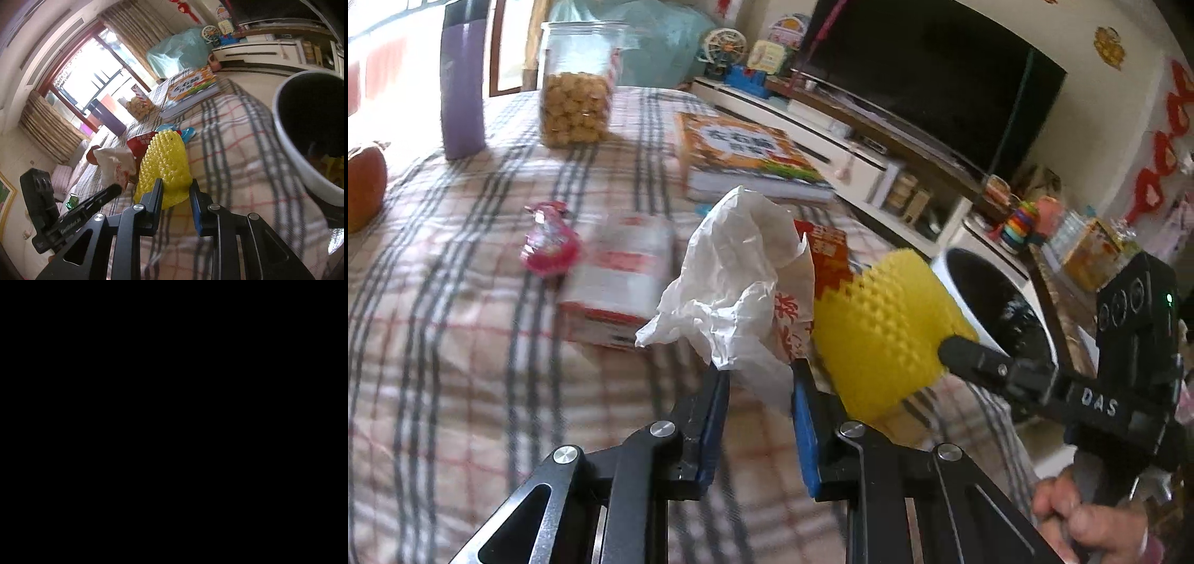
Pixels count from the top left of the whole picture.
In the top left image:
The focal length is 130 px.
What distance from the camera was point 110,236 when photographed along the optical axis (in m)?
0.062

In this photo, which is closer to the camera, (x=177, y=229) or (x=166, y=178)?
(x=166, y=178)

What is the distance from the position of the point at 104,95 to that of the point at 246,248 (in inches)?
162.52

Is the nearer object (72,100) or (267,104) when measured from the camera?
(267,104)

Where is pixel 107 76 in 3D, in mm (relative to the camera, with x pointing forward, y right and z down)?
(3031, -1959, -2071)

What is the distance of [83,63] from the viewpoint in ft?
7.361

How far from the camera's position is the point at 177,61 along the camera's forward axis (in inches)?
55.82

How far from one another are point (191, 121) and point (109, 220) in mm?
215

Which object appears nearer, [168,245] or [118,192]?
[168,245]

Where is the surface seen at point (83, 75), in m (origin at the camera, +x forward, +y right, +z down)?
(2.610, -2.566, -2.027)

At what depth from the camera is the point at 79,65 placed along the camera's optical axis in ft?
7.153

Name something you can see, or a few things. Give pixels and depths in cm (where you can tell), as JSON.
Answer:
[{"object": "red snack bag", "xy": [142, 142], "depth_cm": 18.5}, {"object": "blue wrapper", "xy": [185, 132], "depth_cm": 22.2}, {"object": "yellow foam net", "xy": [166, 164]}, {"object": "black liner", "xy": [309, 111]}]

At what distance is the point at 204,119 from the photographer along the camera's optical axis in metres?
0.227

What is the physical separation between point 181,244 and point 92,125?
109.72 inches

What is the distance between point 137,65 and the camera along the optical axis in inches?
83.80

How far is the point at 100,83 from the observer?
305.3 cm

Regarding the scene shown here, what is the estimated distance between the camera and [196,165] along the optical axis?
0.183 metres

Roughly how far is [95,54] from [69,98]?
137.9cm
